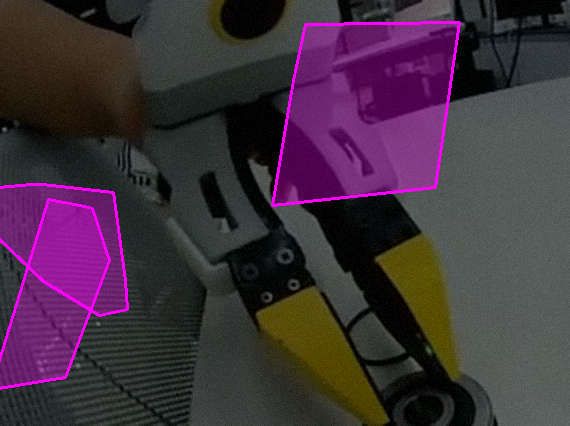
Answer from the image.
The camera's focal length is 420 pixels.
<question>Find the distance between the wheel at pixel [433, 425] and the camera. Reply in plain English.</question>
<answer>The camera is 107 millimeters from the wheel at pixel [433, 425].</answer>
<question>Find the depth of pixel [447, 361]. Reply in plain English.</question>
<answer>That's 117 millimeters.</answer>
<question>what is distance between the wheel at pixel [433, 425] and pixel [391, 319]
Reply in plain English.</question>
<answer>Roughly 40 millimeters in a straight line.</answer>
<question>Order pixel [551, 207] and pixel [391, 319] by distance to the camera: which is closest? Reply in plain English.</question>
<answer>Pixel [391, 319], I think.</answer>
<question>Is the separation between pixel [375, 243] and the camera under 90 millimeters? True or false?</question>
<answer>false</answer>
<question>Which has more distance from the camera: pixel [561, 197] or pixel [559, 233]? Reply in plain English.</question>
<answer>Pixel [561, 197] is more distant.</answer>
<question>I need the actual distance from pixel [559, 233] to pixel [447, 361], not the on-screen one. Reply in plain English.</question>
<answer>Just about 136 millimeters.</answer>
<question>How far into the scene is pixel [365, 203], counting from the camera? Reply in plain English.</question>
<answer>Depth: 142 millimeters.</answer>
